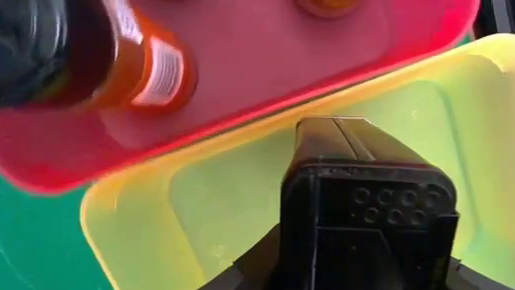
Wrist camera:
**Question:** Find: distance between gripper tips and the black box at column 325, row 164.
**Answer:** about 5.1 centimetres

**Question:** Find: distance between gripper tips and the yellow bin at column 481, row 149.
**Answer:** about 11.1 centimetres

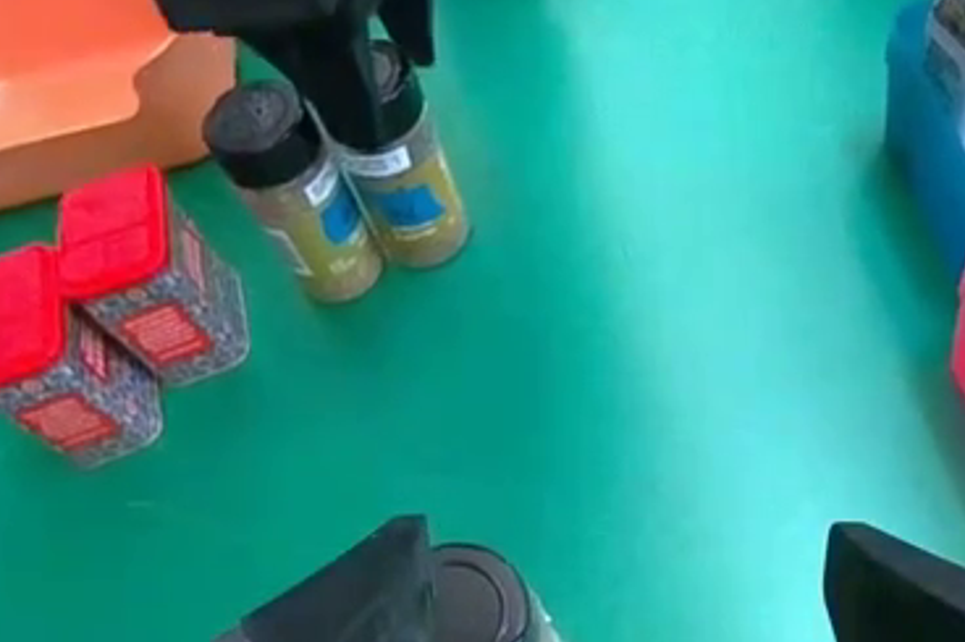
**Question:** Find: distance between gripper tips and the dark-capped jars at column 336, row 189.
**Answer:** about 31.5 centimetres

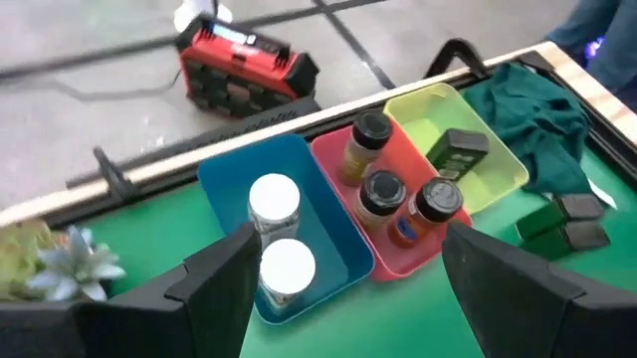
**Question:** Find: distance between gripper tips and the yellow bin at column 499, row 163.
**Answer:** about 42.5 centimetres

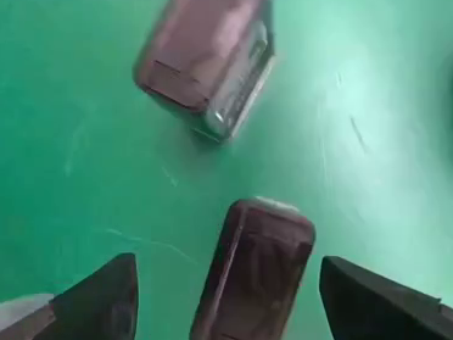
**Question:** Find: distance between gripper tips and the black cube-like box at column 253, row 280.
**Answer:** about 2.7 centimetres

